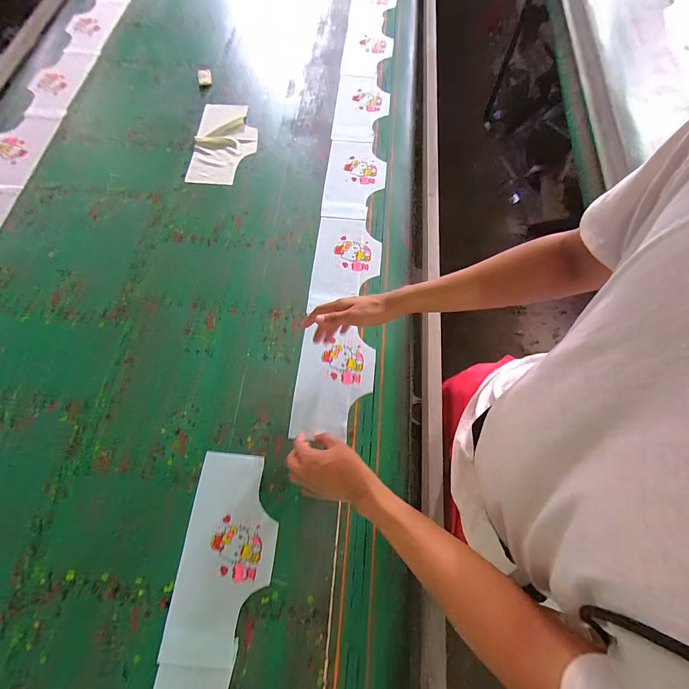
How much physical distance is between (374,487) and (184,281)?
603 mm

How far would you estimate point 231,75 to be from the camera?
1.027 m

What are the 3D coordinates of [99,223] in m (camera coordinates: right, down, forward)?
(-0.636, -0.313, 0.888)

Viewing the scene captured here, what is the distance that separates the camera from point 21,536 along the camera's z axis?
1.980 feet

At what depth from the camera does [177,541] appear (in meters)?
0.591

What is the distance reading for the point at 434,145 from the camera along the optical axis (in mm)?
889

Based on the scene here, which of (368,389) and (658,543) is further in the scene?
(368,389)

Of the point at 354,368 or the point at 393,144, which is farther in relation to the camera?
the point at 393,144

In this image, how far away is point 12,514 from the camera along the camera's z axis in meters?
0.619

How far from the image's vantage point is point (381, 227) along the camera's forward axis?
0.847 metres

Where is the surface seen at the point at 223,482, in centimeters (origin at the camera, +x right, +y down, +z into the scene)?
(-21.9, 24.9, 62.1)

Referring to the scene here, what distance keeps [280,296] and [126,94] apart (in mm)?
975

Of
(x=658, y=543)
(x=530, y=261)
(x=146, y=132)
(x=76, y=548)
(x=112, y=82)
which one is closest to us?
(x=658, y=543)

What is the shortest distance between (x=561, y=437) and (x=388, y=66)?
3.954ft

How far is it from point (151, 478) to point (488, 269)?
2.239 ft

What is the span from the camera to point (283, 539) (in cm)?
58.9

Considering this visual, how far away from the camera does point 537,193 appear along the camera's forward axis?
196.8 cm

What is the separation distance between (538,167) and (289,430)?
213.3 centimetres

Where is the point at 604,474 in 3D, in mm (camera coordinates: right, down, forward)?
(167, 84, 221)

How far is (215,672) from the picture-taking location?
20.58 inches

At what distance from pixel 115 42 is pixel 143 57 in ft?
0.399

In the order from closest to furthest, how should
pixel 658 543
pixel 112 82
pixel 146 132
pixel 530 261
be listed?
pixel 658 543, pixel 530 261, pixel 146 132, pixel 112 82
